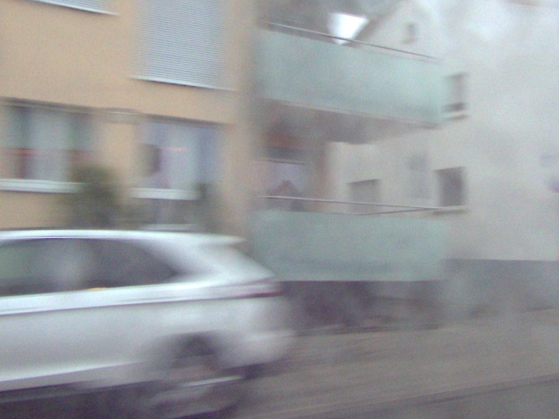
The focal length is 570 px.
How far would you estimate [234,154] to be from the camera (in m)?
9.88

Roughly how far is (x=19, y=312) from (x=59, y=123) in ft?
17.4

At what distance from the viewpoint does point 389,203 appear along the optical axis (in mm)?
19049

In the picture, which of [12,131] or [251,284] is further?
[12,131]

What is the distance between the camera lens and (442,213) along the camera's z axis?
56.2 feet

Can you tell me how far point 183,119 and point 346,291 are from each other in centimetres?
417

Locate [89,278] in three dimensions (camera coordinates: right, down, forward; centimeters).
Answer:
(-153, 54, 471)

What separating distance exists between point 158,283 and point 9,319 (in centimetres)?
114

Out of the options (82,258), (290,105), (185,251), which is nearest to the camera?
(82,258)

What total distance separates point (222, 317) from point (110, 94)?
5.36m

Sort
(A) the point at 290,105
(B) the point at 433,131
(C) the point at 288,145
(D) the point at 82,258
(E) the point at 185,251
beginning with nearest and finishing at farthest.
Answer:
(D) the point at 82,258
(E) the point at 185,251
(A) the point at 290,105
(C) the point at 288,145
(B) the point at 433,131

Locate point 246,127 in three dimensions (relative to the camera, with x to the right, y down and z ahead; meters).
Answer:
(-0.55, -1.36, 9.95)

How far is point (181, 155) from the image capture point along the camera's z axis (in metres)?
9.79

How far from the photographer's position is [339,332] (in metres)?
9.27

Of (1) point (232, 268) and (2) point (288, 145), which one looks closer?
(1) point (232, 268)

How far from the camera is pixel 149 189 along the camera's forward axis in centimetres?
957

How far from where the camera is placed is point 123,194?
8911 millimetres

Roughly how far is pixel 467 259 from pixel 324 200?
20.7 ft

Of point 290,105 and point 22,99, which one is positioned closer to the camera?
point 22,99

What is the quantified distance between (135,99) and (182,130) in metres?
0.90

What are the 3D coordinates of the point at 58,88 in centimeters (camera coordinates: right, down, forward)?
(-332, -175, 898)

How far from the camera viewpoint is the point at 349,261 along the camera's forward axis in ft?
32.4

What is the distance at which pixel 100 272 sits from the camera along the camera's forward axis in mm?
4838
